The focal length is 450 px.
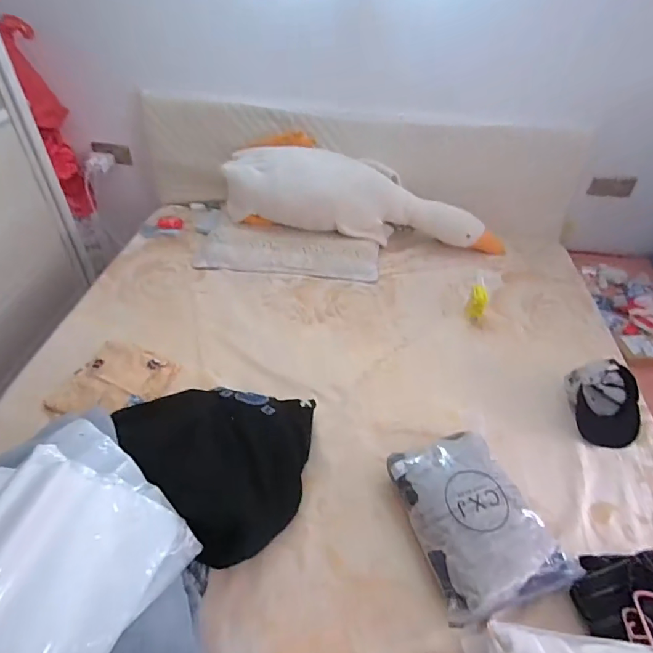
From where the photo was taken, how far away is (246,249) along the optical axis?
168.5 cm

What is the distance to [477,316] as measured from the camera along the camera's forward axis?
1477 mm

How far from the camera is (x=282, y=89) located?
8.168 ft

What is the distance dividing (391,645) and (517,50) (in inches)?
97.00

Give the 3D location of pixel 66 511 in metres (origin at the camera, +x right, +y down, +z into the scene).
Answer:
(-0.441, 0.312, 0.755)

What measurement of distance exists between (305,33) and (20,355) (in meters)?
2.05

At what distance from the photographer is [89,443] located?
899 mm

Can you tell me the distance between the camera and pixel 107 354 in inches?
50.95

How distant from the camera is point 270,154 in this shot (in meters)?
1.66

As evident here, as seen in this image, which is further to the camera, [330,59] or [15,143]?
[330,59]

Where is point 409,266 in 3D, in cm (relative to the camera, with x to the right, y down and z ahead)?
(32.8, -23.6, 175.1)

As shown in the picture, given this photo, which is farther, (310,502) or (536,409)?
(536,409)

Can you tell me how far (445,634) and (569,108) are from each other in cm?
227.3

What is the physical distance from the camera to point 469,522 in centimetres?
91.2

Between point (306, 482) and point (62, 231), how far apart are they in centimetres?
161.1

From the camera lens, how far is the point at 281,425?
1.11 m

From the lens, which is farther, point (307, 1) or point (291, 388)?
point (307, 1)

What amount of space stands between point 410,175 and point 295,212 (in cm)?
58.5

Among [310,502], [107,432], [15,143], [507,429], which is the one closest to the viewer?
[107,432]

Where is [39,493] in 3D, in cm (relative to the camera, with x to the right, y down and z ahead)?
(-49.2, 28.7, 76.5)

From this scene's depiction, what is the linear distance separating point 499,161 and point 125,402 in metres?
1.59

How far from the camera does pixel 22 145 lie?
5.527 feet

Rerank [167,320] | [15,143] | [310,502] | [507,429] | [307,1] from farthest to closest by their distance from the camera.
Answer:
[307,1] → [15,143] → [167,320] → [507,429] → [310,502]
